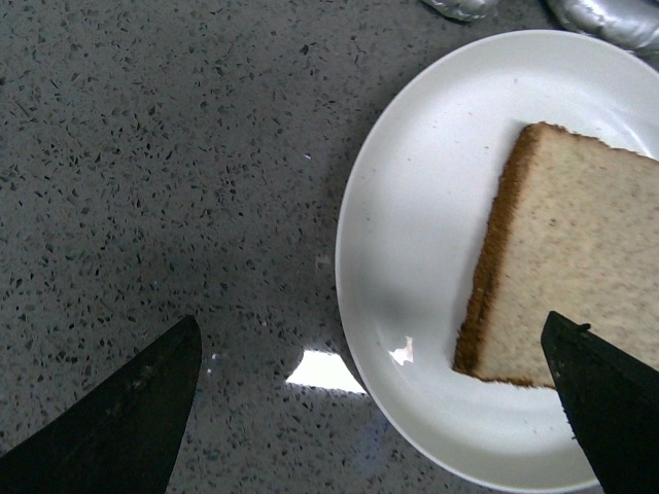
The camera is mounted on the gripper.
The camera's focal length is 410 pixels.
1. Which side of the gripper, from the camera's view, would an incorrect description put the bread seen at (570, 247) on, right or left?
left
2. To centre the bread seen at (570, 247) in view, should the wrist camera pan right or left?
right
